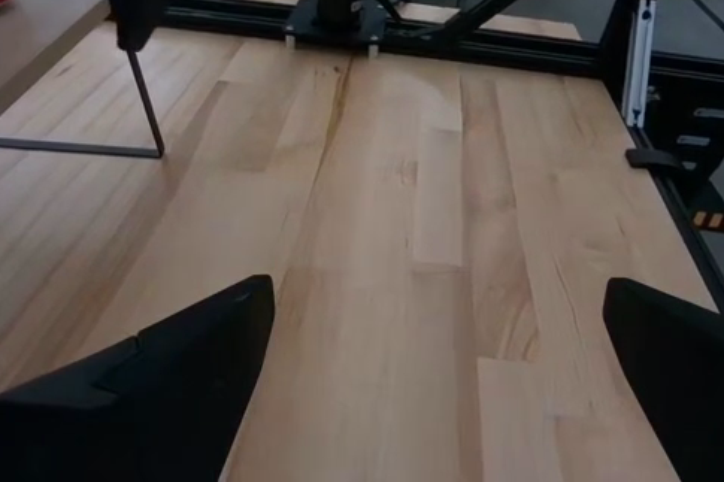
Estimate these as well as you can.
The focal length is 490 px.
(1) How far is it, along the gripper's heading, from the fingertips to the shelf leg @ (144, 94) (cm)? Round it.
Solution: 31 centimetres
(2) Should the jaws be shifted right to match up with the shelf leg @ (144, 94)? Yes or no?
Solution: no
